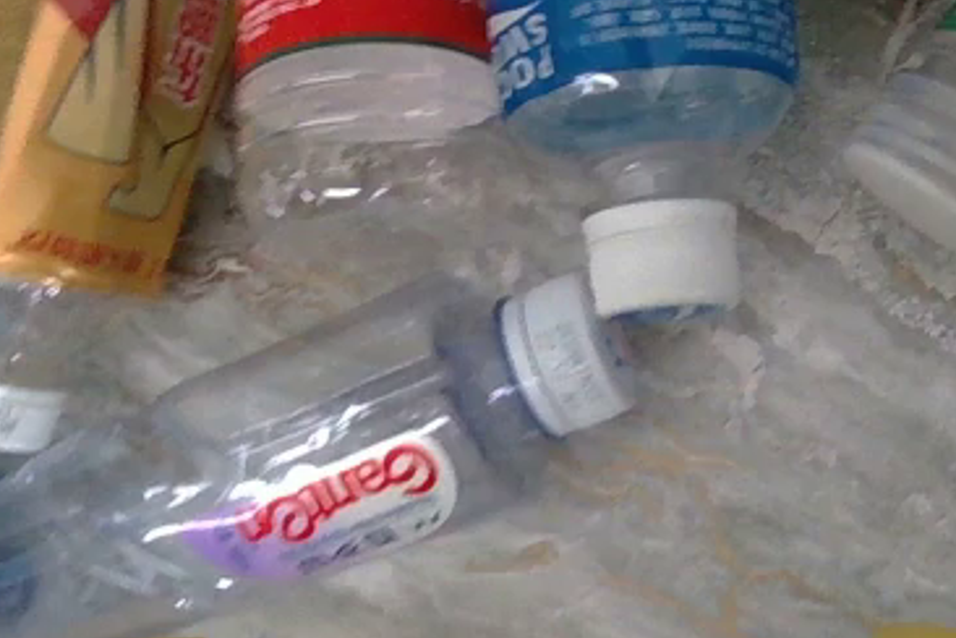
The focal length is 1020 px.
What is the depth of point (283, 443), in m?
0.21
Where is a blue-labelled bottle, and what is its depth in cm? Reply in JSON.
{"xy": [641, 3], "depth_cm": 18.7}
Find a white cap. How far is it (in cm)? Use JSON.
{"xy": [570, 359], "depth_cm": 20.4}
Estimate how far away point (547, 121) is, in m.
0.20
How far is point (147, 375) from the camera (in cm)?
29.1
